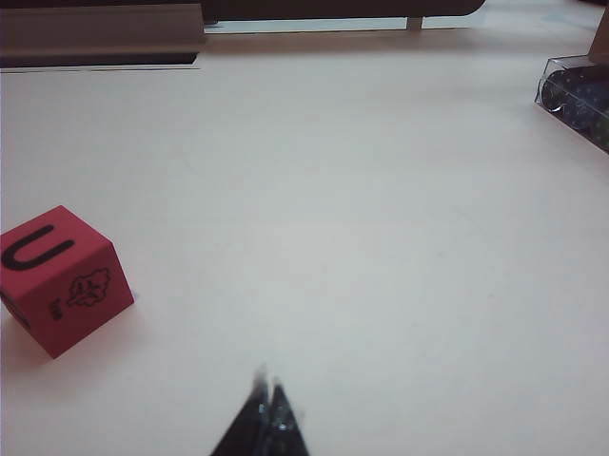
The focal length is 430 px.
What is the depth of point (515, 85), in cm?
51.4
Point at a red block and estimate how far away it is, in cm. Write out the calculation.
Pixel: (64, 285)
Edges: (23, 224), (96, 327)
Size in pixels = sqrt((96 - 23)^2 + (327 - 224)^2) = 126 px
True size: about 6.9 cm
Depth = focal length * true size / size in pixels = 430 * 6.9 / 126 = 23.5 cm
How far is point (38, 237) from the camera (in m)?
0.230
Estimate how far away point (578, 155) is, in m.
0.388
